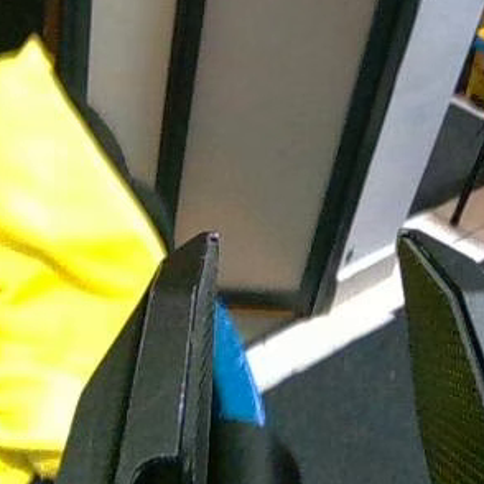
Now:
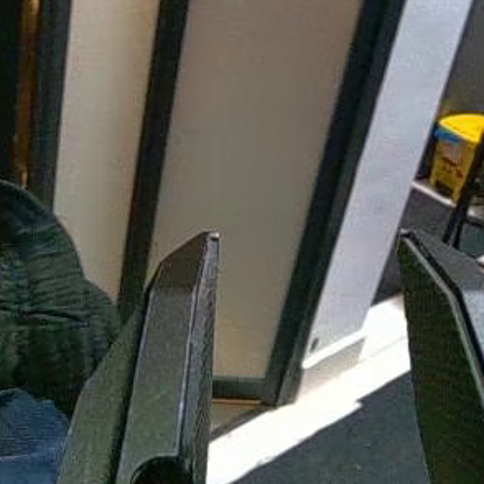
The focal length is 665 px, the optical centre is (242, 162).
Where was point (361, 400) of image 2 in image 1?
[396, 312]
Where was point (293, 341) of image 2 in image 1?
[329, 252]
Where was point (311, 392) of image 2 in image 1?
[346, 303]
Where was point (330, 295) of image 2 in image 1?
[365, 208]
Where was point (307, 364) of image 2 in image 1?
[341, 276]
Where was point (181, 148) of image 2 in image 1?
[214, 58]
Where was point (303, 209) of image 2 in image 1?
[340, 121]
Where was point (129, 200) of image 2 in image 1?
[161, 112]
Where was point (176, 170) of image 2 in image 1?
[210, 81]
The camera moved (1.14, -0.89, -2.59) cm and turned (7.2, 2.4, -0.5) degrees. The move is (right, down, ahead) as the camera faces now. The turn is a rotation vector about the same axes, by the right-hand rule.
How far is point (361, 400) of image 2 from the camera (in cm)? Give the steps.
In image 1: (396, 312)
Lens distortion: small
Without the rotation = (396, 312) rotated by (-7.2, -2.4, 0.5) degrees = (370, 402)
Disparity in x = 370 − 361 = 9 px, too small to triangulate
Depth by eye ≈ 124.5 cm
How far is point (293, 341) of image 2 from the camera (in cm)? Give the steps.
In image 1: (329, 252)
Lens distortion: small
Without the rotation = (329, 252) rotated by (-7.2, -2.4, 0.5) degrees = (301, 339)
Disparity in x = 301 − 293 = 8 px, too small to triangulate
Depth by eye ≈ 118.3 cm
